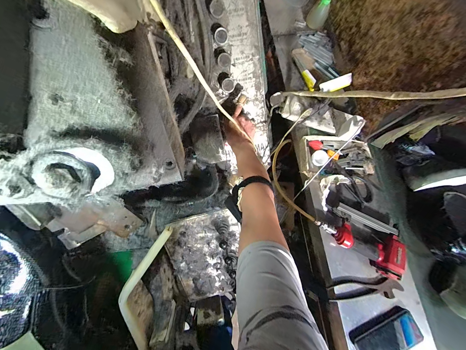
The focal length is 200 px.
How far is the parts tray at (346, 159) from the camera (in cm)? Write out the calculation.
Edge pixels: (297, 157), (371, 154)
Physical size parallel to the image plane ~ 22.0 cm
Apparent size = sqrt((371 - 297)**2 + (157 - 154)**2) = 74 px
Distance = focal length * physical size / apparent size = 200 * 22.0 / 74 = 59.5 cm
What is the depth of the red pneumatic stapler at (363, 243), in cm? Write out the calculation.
Edge pixels: (324, 214), (405, 269)
Physical size parallel to the image plane ~ 27.0 cm
Apparent size = sqrt((405 - 324)**2 + (269 - 214)**2) = 98 px
Distance = focal length * physical size / apparent size = 200 * 27.0 / 98 = 55.1 cm
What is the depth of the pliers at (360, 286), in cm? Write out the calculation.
Edge pixels: (326, 289), (403, 287)
Physical size parallel to the image plane ~ 20.4 cm
Apparent size = sqrt((403 - 326)**2 + (289 - 287)**2) = 77 px
Distance = focal length * physical size / apparent size = 200 * 20.4 / 77 = 53.0 cm
